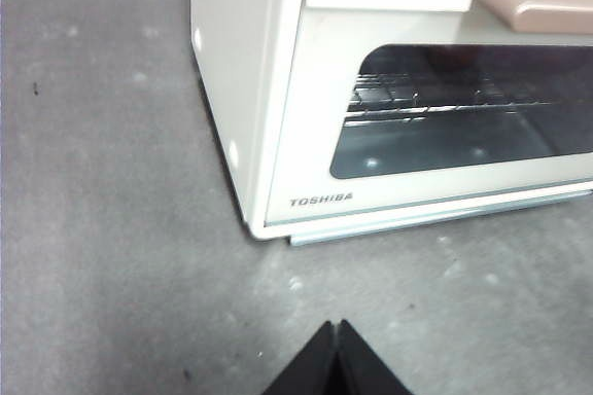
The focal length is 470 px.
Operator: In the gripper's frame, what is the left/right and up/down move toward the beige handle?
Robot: Right: 7.8cm; up: 8.4cm.
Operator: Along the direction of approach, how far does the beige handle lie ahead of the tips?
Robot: Approximately 9.7cm.
